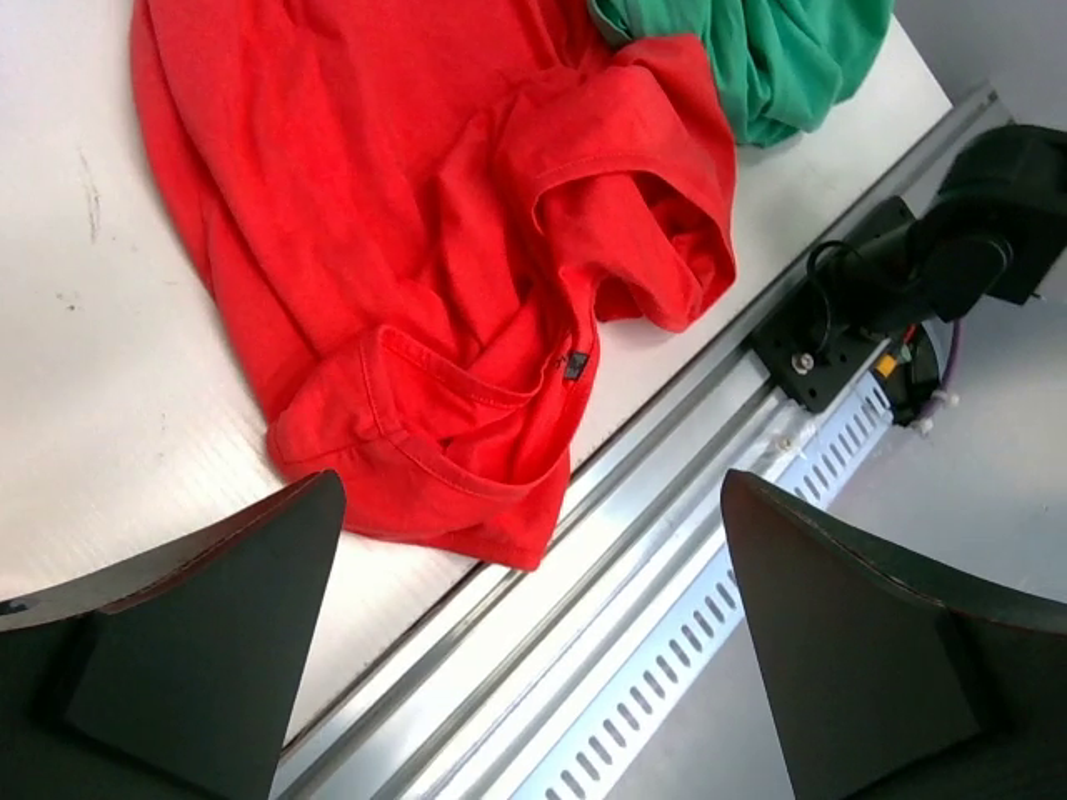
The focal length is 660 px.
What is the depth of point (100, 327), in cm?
27.7
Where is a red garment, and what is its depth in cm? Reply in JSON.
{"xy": [412, 190], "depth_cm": 33.7}
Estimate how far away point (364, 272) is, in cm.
30.6
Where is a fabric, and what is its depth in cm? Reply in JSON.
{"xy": [791, 59], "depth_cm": 39.4}
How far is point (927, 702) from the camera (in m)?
0.073
